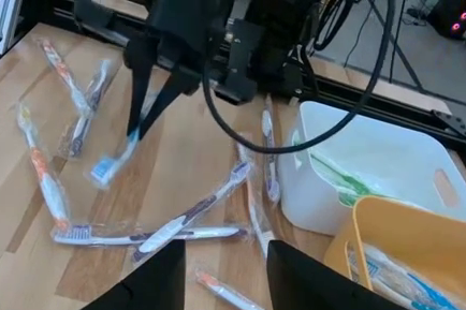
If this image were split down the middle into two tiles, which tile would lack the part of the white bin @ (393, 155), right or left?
left
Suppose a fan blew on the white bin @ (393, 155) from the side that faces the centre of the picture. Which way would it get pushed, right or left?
right
